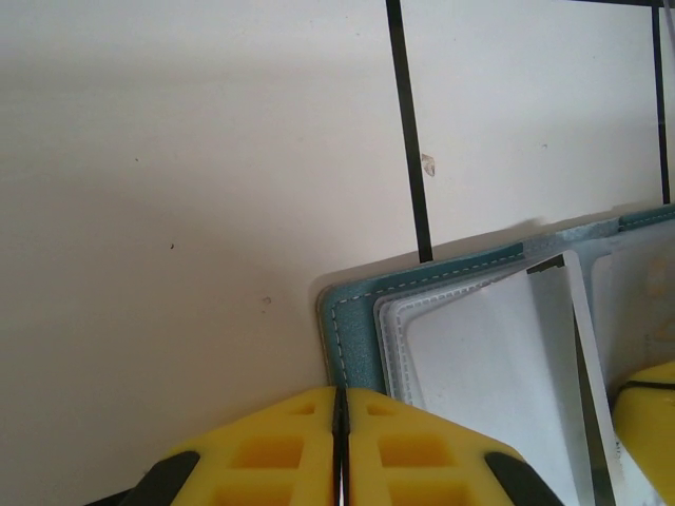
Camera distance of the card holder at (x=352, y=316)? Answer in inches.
About 3.6 in.
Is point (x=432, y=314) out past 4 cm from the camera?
Yes.
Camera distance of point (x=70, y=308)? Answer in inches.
About 2.9 in.
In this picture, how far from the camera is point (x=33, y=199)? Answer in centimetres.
About 7.1 cm.
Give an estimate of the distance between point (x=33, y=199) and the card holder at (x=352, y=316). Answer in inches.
About 2.5 in.
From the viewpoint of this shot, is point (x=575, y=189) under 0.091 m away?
No.
